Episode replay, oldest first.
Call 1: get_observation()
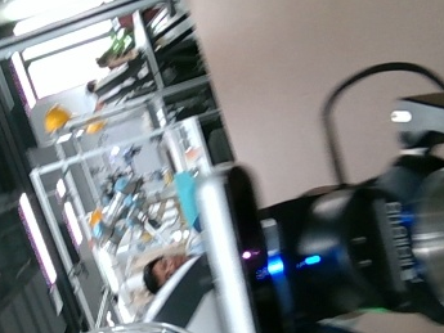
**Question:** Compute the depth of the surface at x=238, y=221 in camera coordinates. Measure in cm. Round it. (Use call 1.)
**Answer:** 23

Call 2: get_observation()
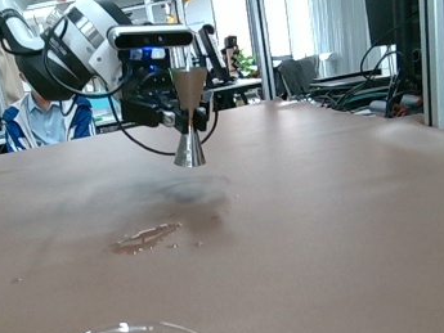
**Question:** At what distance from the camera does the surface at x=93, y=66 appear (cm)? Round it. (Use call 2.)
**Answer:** 68

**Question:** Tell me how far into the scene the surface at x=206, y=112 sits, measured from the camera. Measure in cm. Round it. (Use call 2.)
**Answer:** 66

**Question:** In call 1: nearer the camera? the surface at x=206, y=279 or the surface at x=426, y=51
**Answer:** surface at x=206, y=279

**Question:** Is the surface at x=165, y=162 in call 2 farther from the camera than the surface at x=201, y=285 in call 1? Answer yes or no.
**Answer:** Yes.

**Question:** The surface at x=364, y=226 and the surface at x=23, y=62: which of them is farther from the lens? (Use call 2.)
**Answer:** surface at x=23, y=62

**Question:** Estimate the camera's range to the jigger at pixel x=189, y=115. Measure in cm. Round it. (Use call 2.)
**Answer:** 63

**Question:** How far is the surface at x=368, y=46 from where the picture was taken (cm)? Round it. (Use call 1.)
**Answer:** 51

